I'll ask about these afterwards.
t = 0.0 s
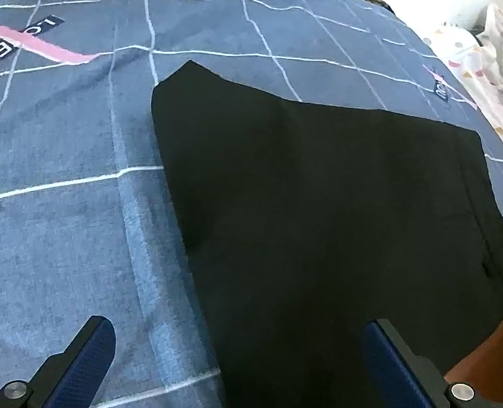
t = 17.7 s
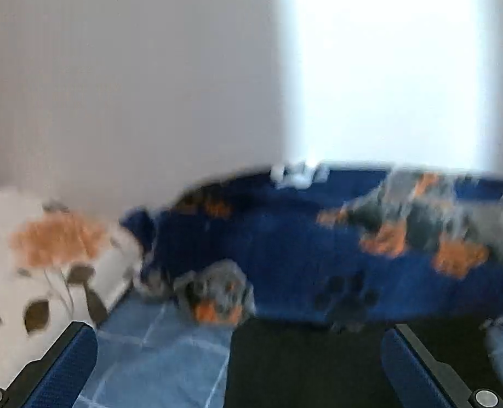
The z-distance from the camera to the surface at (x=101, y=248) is 49.5cm.
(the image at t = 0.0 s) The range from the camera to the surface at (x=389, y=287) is 20.2cm.
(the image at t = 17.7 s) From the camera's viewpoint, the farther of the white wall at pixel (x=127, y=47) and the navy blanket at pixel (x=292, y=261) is the white wall.
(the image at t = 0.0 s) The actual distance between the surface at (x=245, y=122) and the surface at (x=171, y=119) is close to 5.1cm.
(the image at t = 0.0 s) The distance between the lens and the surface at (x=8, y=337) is 12.4cm.
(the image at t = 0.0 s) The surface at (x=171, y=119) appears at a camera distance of 21.8cm.
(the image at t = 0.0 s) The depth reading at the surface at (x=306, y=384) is 15.3cm.
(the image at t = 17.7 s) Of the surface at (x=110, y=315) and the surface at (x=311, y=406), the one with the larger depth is the surface at (x=110, y=315).
